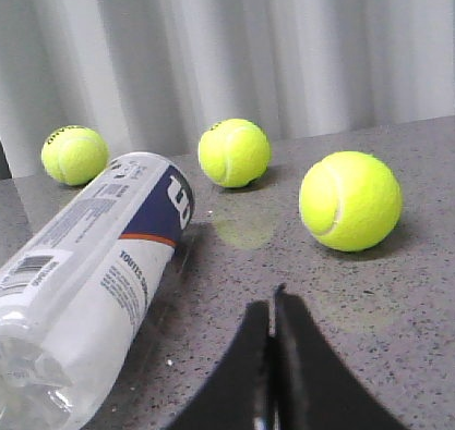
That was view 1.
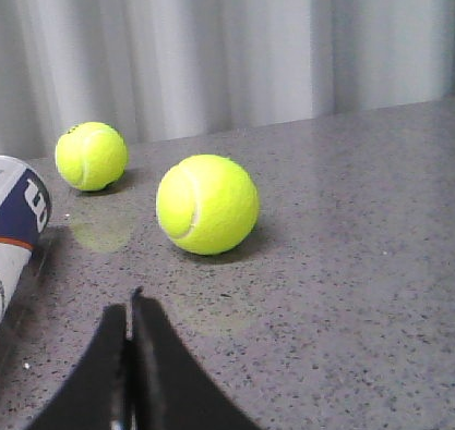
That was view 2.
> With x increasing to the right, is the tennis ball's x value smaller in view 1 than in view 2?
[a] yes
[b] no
b
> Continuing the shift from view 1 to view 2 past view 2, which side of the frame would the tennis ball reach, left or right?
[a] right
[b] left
b
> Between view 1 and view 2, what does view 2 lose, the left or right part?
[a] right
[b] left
b
